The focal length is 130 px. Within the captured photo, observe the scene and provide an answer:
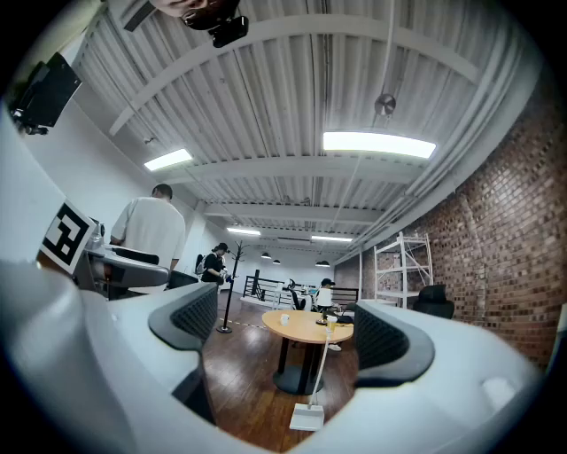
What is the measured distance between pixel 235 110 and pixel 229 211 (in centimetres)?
262.2

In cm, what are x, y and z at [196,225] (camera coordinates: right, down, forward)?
(-262.3, 4.8, 359.4)

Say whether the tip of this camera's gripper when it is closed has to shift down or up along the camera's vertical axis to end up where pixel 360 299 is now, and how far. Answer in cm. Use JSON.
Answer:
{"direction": "down", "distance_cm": 251.5}

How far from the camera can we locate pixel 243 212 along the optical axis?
3559 mm

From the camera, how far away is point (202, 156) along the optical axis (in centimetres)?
210.3

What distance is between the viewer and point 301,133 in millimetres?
1570

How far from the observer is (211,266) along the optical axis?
217.3 centimetres

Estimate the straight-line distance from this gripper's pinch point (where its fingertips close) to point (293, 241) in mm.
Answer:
5199

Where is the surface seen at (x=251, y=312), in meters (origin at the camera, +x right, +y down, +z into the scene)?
(-0.915, 2.516, 3.325)

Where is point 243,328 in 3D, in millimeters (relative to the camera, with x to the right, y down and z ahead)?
(-796, 2071, 2183)

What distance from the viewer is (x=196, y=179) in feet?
7.35

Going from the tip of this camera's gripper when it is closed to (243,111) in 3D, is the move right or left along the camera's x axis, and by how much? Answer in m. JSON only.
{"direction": "left", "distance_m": 0.501}

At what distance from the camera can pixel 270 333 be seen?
2.16 metres

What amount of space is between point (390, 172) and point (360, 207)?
147.1cm

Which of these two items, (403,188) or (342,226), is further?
(342,226)

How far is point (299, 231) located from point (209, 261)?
3.46m

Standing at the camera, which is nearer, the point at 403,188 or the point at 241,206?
the point at 403,188

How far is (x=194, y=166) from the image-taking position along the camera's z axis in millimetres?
2347

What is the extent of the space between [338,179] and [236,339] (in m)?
3.27

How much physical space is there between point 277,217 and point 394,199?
9.111 ft

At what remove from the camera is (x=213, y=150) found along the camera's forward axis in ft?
6.39

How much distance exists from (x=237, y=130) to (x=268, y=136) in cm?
45.8

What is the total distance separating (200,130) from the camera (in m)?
1.59

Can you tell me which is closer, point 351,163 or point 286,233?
point 351,163

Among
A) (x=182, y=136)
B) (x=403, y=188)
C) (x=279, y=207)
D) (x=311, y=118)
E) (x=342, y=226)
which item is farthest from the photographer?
(x=342, y=226)

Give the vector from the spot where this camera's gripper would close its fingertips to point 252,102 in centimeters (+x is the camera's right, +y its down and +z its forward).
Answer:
(-35.1, -148.6, 111.7)

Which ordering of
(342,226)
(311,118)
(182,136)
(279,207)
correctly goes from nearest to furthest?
1. (311,118)
2. (182,136)
3. (279,207)
4. (342,226)
